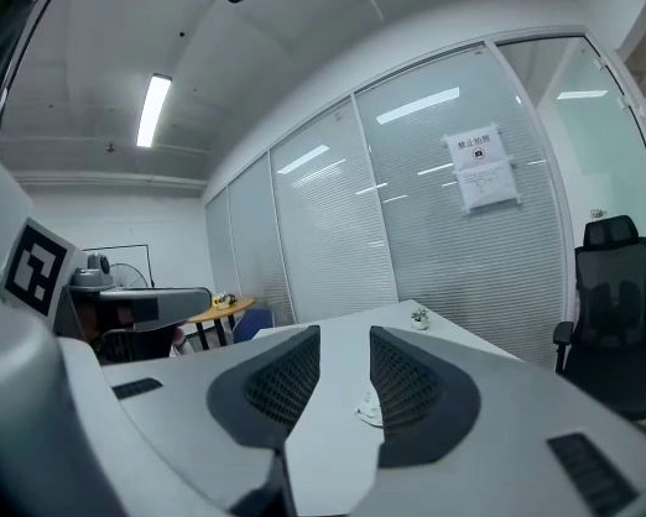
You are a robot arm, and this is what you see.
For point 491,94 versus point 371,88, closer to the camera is point 491,94.
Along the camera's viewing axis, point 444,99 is 80.8 cm out.
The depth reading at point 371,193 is 126.5 cm.
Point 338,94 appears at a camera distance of 129.3 cm.
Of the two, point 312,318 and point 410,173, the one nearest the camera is point 410,173.
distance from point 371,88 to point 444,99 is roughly 60.2 cm
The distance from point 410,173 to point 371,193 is 30.7 cm.
